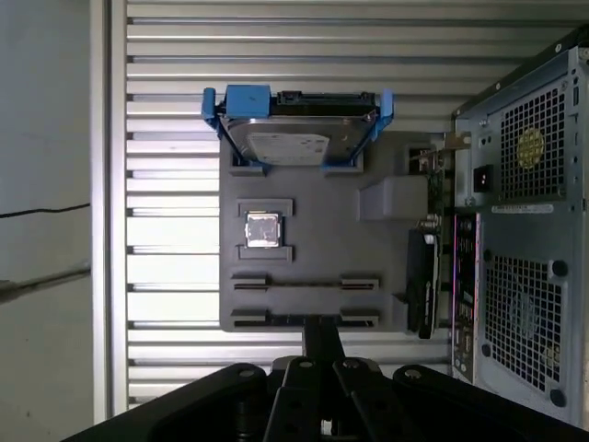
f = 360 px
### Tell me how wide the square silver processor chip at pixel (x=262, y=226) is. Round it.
around 3 centimeters

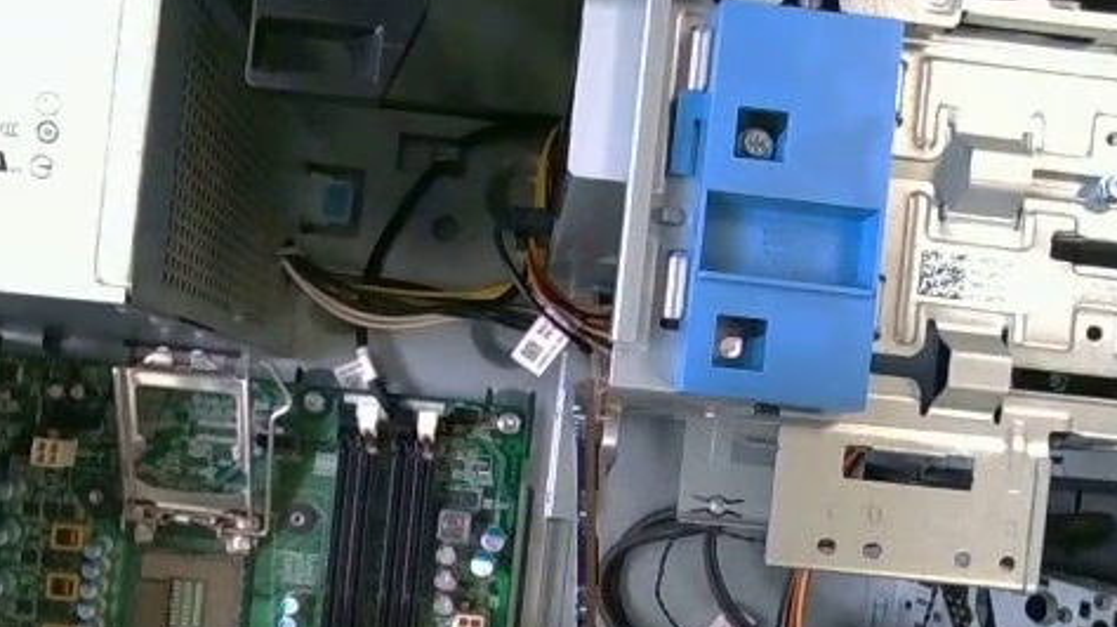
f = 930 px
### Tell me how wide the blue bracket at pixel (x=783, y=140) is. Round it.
around 4 centimeters

